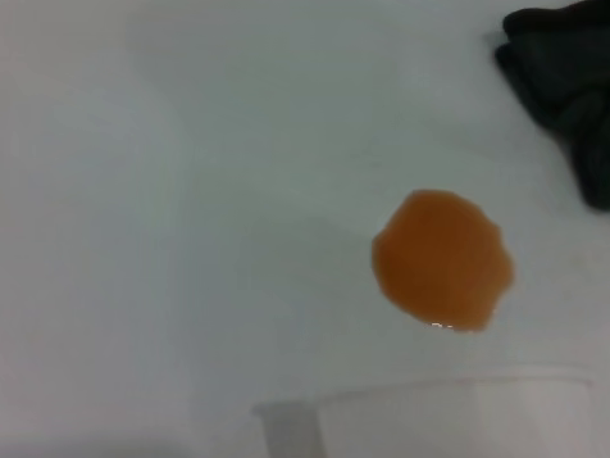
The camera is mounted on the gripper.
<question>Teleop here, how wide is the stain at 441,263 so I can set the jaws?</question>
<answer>Around 4.5 cm, I'd say.</answer>
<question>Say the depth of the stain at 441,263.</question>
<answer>Close to 26.7 cm.</answer>
